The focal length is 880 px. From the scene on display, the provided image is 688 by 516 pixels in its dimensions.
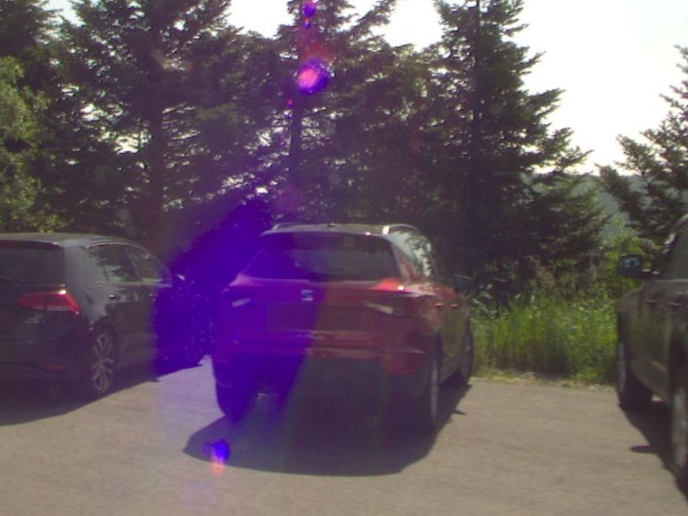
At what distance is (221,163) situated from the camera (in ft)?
48.4

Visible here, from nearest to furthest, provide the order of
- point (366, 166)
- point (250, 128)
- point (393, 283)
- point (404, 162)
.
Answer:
point (393, 283) → point (250, 128) → point (404, 162) → point (366, 166)

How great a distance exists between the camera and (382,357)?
20.5 ft

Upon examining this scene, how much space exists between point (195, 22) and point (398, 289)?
1030 centimetres

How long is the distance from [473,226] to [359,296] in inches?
519

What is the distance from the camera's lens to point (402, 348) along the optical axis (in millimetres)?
6285

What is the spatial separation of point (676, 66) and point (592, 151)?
2.34 metres

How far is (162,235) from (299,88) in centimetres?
375

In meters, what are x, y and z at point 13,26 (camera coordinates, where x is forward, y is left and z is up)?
(21.28, 8.31, 5.58)

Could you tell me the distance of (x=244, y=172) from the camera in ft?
50.9

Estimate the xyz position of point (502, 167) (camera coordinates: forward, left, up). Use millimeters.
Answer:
(19186, -3328, 1852)

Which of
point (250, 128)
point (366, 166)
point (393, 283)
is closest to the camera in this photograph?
point (393, 283)

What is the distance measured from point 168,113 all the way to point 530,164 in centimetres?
731

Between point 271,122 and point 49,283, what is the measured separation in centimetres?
924

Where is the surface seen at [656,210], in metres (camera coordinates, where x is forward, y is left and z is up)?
(18.54, -6.26, 0.96)

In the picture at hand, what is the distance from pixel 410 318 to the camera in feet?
21.1

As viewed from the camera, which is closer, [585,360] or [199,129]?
[585,360]

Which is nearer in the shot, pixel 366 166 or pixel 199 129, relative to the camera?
pixel 199 129

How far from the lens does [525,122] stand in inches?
709

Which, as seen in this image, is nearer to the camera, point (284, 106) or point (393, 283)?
point (393, 283)

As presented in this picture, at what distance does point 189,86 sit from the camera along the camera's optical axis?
50.7 feet

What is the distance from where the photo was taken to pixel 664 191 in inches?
727

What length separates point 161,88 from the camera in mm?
14053
